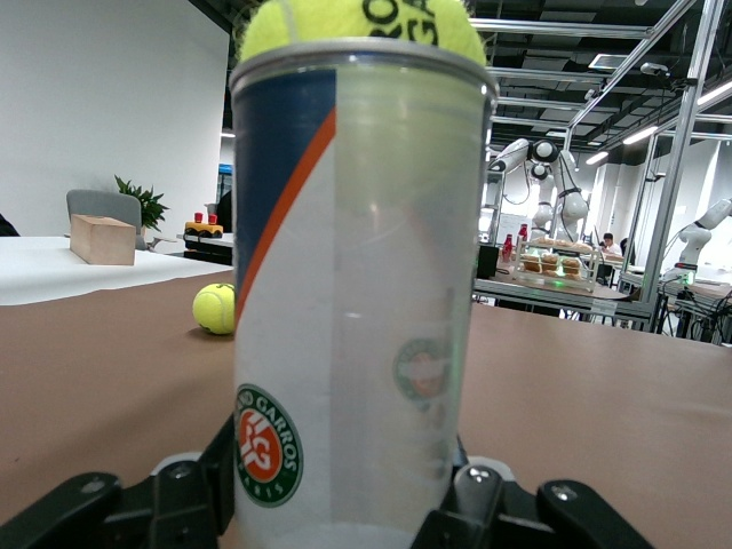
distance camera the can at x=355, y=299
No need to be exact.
The depth is 97 mm.
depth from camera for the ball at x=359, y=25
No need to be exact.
Its depth is about 87 mm.
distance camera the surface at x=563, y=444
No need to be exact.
The depth is 386 mm.
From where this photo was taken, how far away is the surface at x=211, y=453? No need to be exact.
It's roughly 126 mm from the lens.
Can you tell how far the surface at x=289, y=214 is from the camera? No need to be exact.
Looks like 96 mm.
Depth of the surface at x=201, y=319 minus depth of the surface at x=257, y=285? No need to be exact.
The gap is 456 mm.
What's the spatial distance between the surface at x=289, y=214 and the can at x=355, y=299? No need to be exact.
They're about 23 mm apart.
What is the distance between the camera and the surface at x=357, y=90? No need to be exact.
Roughly 89 mm.
